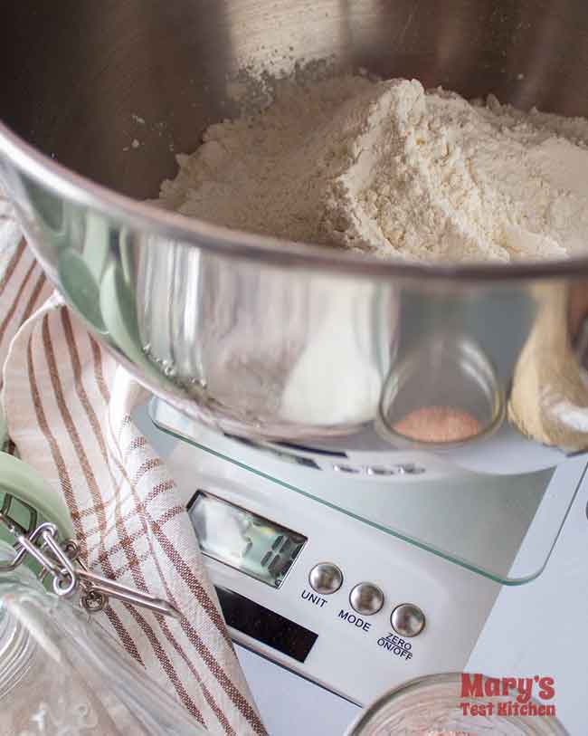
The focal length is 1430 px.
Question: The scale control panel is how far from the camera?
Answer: about 59.3 cm

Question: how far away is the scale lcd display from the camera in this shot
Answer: about 61.1 cm

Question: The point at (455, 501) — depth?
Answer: about 59.9 cm

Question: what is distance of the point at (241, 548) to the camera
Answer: about 61.0 cm

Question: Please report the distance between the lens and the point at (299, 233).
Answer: about 59.5 cm

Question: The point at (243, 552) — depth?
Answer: about 60.8 cm

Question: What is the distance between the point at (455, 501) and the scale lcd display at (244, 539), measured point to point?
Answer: about 9.1 cm

